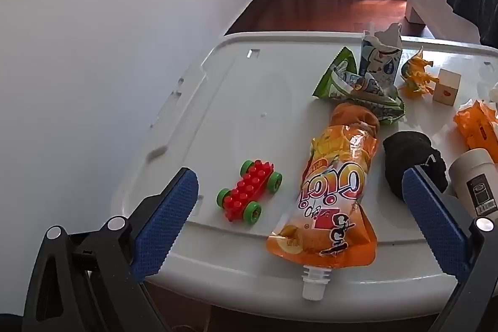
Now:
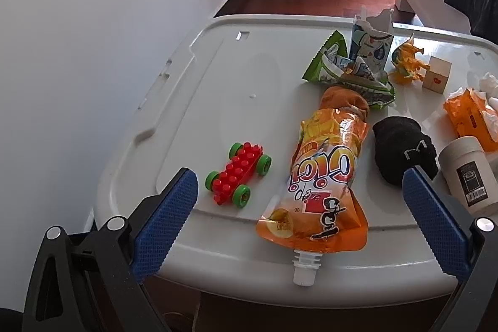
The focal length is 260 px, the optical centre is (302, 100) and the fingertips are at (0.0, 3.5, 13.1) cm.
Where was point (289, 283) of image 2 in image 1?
[298, 297]
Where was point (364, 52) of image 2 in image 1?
[374, 67]
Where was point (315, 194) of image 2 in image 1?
[324, 210]
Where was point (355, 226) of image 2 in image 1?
[364, 242]
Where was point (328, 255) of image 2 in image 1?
[336, 270]
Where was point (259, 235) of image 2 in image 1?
[269, 250]
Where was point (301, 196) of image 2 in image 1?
[310, 213]
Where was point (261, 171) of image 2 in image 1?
[271, 188]
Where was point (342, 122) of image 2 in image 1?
[352, 138]
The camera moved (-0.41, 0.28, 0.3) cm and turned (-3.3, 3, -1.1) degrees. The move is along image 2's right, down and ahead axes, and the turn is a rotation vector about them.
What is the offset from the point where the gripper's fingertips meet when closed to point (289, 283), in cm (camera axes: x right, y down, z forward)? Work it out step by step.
In image 1: (298, 297)
Lens distortion: too large to triangulate
Depth: about 15.9 cm
Right of the camera: about -0.9 cm
Down from the camera: about 13.6 cm
From the fingertips = (right, down, depth) - fingertips = (-0.9, 13.6, 15.9) - (0.0, 3.5, 13.1) = (-0.9, 10.1, 2.8) cm
Between the fingers? no
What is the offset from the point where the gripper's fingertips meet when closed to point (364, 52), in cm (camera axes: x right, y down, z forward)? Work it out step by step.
In image 1: (374, 67)
Lens distortion: small
Corrected for the turn = (374, 67) rotated by (3.3, -3, 1.1) degrees = (361, 53)
Shift in x = 361 - 364 = -3 px, too small to triangulate
Depth: about 34.5 cm
Right of the camera: about 8.6 cm
Down from the camera: about -6.7 cm
From the fingertips = (right, down, depth) - fingertips = (8.6, -6.7, 34.5) - (0.0, 3.5, 13.1) = (8.6, -10.2, 21.4) cm
Between the fingers? no
